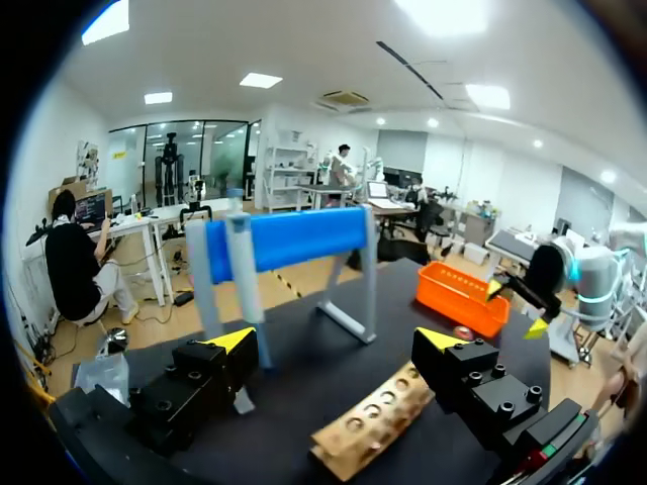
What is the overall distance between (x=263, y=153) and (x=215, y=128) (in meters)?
1.70

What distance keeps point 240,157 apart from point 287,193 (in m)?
1.95

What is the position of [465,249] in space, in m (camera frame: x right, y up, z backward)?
(2.248, 0.068, -3.202)

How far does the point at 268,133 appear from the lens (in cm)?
396.5

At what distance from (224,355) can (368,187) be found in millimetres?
2424

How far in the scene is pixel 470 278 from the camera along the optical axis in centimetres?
57.2

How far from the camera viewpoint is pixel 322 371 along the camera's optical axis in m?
0.35

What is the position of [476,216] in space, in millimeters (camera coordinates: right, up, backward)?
(2528, 646, -3184)

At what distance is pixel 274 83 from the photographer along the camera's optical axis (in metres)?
2.71

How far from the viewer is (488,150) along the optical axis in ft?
11.61

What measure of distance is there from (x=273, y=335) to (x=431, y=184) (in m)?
5.54

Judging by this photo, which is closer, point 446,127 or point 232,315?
point 232,315

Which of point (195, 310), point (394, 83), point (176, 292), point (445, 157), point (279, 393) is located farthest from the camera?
point (445, 157)

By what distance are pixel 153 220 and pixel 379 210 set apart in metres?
1.97

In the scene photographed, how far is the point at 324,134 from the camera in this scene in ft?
15.51

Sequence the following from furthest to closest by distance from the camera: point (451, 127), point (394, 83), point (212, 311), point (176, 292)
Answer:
point (451, 127) → point (394, 83) → point (176, 292) → point (212, 311)

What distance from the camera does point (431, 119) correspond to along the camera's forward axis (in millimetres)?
3547

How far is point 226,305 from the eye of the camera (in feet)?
5.17

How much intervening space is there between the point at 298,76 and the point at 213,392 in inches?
147.52

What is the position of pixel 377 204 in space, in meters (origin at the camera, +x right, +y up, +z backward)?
(0.454, 0.510, -2.194)

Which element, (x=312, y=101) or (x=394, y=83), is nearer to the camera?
(x=394, y=83)

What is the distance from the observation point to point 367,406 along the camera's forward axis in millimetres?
210

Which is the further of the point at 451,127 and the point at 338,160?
the point at 451,127
